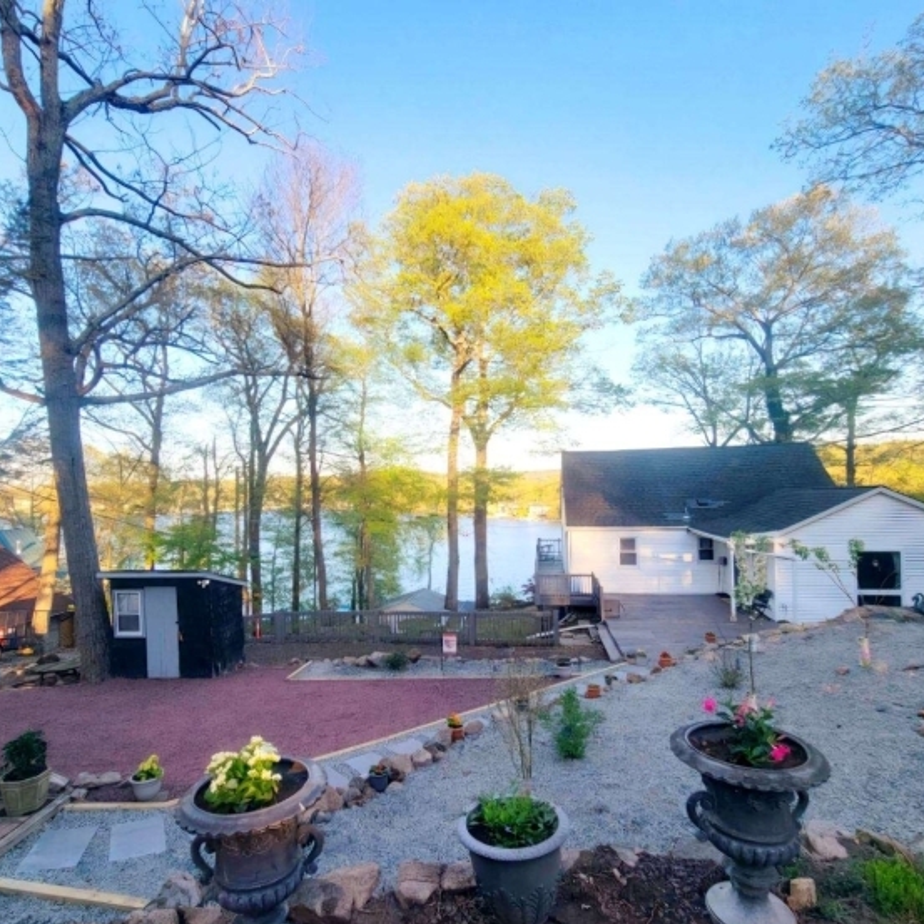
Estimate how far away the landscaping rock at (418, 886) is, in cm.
317.2
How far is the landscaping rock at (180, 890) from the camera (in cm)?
334.4
